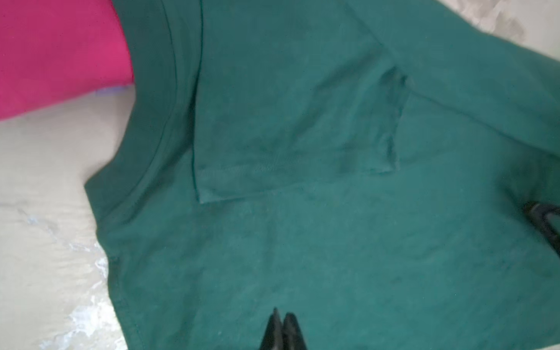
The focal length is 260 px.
i need the depth for the green collar near 151,74
A rough figure will do.
16 centimeters
how much further is the spot at pixel 365,237 than the spot at pixel 111,167 from the cam
A rough figure will do.
7 centimeters
Is the spot at pixel 190,332 located more distant from the camera compared to the spot at pixel 65,74? Yes or no?
Yes
Work out how far the spot at pixel 65,74 is from the green collar near 151,74. A rough figure will do.
4 centimeters
am i right that the spot at pixel 86,19 is further from camera than the spot at pixel 180,197
Yes or no?
No
How far away does the spot at pixel 149,198 sit from the point where this was shot? A rough figure will do.
19 centimeters
